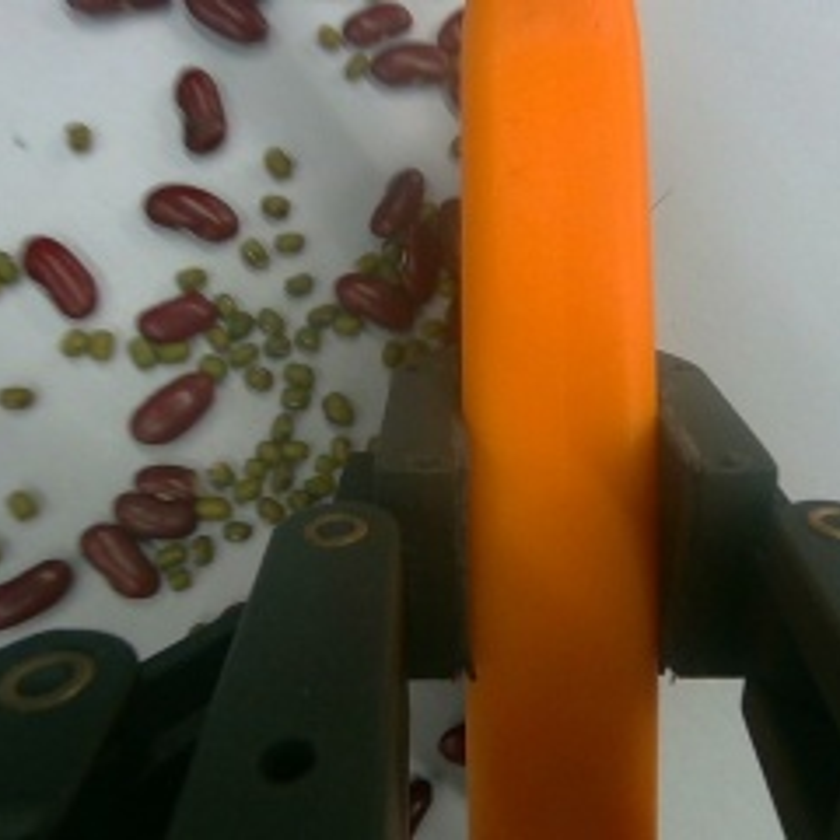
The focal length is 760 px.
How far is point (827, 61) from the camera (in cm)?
19.1
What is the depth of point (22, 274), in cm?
13.3
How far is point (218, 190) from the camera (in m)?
0.145
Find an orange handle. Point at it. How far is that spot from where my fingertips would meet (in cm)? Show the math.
Where the fingertips would meet: at (545, 464), depth ≈ 11.2 cm
Orange handle: at (554, 327), depth ≈ 7.2 cm
Forward = object depth − fingertip depth = 7.2 − 11.2 = -4.0 cm
Right of the fingertips ≈ -0.2 cm
Down from the fingertips ≈ -1.5 cm
Total distance = √(forward² + right² + down²) = √((-4.0)² + (-0.2)² + (-1.5)²) = 4.3 cm
